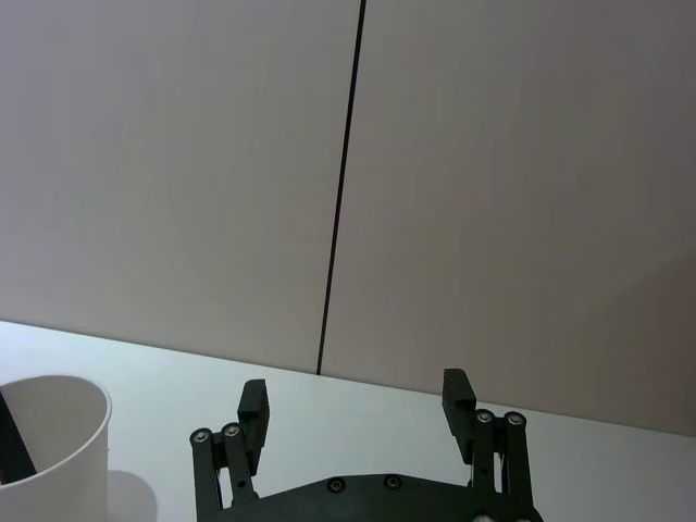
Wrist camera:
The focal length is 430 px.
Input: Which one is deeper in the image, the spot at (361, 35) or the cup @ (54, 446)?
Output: spot at (361, 35)
